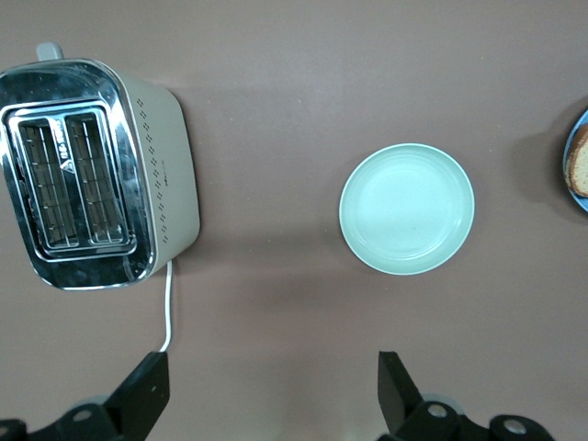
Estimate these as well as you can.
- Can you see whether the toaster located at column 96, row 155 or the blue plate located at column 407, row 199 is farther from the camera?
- The blue plate.
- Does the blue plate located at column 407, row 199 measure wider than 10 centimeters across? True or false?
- True.
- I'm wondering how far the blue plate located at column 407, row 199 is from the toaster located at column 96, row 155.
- 424 millimeters.
